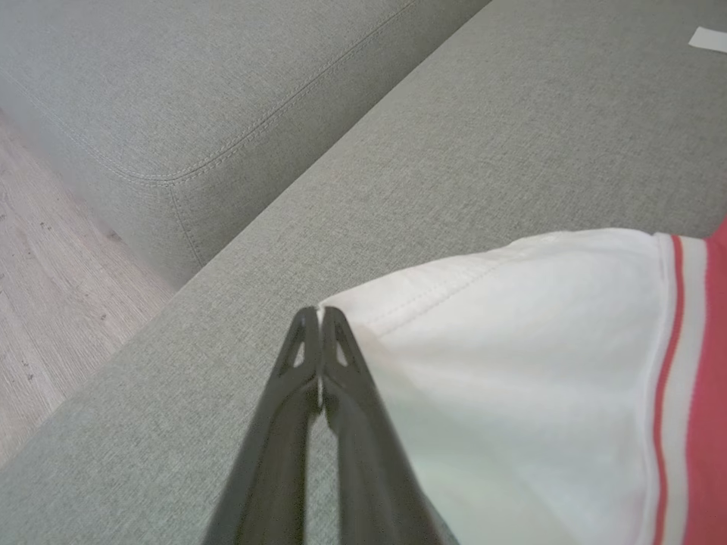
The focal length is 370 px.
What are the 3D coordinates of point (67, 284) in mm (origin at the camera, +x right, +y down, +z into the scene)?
(-594, 22, 668)

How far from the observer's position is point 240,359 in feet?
0.574

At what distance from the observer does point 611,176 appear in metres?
0.202

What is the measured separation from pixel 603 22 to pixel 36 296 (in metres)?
0.937

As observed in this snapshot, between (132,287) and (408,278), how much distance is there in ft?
2.203

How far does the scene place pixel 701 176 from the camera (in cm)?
19.6

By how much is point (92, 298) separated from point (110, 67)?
1.516 ft

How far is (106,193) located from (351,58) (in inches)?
11.27

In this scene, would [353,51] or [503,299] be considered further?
[353,51]

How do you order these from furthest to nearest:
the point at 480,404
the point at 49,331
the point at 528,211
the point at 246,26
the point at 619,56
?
the point at 49,331, the point at 246,26, the point at 619,56, the point at 528,211, the point at 480,404

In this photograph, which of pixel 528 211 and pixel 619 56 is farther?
pixel 619 56

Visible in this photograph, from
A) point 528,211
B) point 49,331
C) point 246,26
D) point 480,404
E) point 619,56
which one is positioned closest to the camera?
point 480,404

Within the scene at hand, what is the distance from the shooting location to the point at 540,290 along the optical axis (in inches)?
6.26

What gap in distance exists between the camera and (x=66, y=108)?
369 millimetres

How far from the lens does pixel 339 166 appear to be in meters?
0.247

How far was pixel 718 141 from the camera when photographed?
0.681ft

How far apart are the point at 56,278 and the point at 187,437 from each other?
0.759 meters

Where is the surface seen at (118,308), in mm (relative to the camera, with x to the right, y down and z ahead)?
(-455, 66, 633)

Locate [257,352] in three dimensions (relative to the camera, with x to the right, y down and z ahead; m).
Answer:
(-0.052, 0.039, 0.176)

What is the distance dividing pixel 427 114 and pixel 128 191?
0.275m

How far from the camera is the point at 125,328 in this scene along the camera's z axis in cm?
60.8

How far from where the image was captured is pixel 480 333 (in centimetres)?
15.3

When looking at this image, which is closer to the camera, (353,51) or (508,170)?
(508,170)
